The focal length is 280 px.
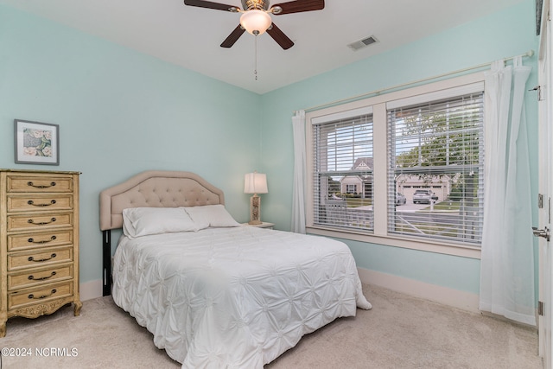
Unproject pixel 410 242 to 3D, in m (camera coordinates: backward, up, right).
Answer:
(-3.08, -0.64, 1.49)

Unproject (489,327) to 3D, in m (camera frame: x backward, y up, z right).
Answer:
(-2.36, -1.21, 1.81)

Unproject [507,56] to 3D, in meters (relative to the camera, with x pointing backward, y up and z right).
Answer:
(-2.50, 1.15, 2.08)

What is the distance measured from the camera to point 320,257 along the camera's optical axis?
7.47 feet

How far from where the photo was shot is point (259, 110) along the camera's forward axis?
481 centimetres

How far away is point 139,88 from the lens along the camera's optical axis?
11.1ft

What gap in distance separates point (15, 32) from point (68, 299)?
2.50 metres

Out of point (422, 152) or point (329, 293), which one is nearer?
point (329, 293)

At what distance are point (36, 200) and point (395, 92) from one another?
3697 millimetres

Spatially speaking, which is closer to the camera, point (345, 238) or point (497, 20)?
point (497, 20)

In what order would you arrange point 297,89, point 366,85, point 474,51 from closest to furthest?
point 474,51
point 366,85
point 297,89

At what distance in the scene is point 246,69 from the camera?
3.82 meters

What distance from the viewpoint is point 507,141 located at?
2439 millimetres

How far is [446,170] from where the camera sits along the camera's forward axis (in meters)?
2.88

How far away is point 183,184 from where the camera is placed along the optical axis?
12.1 ft

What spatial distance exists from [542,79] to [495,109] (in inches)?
25.8

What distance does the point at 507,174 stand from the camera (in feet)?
7.97

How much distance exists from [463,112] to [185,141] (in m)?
3.31

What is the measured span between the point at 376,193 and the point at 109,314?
10.1 feet

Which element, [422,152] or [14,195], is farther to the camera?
[422,152]

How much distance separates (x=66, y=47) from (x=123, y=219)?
185 centimetres

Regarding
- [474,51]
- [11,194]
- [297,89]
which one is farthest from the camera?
[297,89]

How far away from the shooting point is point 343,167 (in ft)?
12.4
